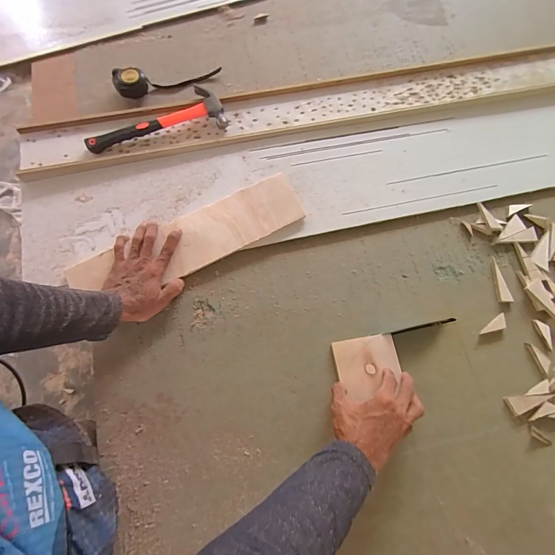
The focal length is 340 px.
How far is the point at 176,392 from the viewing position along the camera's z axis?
0.539 metres

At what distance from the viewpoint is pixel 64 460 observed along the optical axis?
40.8cm

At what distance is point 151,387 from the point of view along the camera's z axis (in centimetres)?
54.0

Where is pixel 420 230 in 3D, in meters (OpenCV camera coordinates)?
(0.263, -0.086, 0.633)

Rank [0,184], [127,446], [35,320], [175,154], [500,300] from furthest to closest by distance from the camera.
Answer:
[0,184] > [175,154] > [500,300] > [127,446] > [35,320]

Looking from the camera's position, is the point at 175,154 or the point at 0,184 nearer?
the point at 175,154

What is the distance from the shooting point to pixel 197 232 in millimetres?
613

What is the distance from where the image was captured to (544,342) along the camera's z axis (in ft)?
1.866

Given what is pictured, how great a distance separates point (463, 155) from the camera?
666mm

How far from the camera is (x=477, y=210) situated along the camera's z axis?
643mm

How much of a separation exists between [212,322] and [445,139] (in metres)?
0.571

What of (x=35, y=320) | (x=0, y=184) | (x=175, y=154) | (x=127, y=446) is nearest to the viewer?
(x=35, y=320)

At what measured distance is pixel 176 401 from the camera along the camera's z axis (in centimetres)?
53.4

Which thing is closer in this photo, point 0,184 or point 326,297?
point 326,297

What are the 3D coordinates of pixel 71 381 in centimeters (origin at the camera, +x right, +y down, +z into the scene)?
(-74.7, 37.7, 125.3)

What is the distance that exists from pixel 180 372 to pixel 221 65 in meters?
0.638

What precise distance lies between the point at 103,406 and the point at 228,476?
0.216m

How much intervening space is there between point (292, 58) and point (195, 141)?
0.971ft

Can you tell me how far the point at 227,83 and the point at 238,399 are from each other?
2.084 ft

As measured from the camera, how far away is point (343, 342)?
565 millimetres

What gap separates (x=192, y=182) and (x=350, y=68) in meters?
0.447

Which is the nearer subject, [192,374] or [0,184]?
[192,374]

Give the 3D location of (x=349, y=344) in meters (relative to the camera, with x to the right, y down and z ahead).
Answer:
(0.117, 0.109, 0.564)
